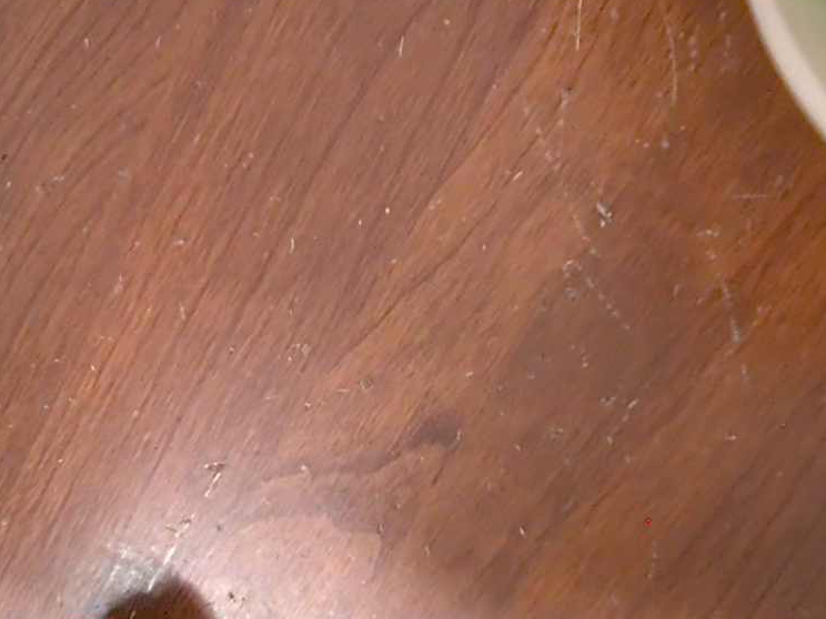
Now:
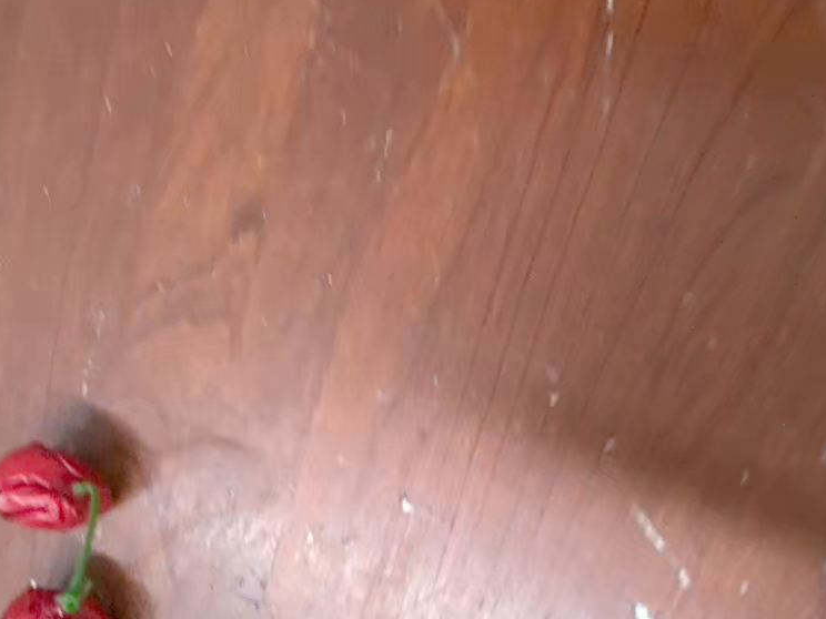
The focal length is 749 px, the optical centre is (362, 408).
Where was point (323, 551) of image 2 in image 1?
out of view
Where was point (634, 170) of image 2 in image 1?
out of view
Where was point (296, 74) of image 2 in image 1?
[539, 298]
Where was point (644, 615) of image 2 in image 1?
out of view
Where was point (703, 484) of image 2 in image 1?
out of view
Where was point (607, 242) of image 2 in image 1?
out of view
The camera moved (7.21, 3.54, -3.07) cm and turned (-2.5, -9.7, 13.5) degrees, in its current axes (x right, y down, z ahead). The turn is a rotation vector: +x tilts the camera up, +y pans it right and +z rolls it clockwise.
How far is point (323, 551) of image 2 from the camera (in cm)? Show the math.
In image 1: out of view, so can't triangulate
Estimated depth ≈ 19.2 cm
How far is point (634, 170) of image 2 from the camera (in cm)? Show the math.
In image 1: out of view, so can't triangulate
Estimated depth ≈ 15.5 cm
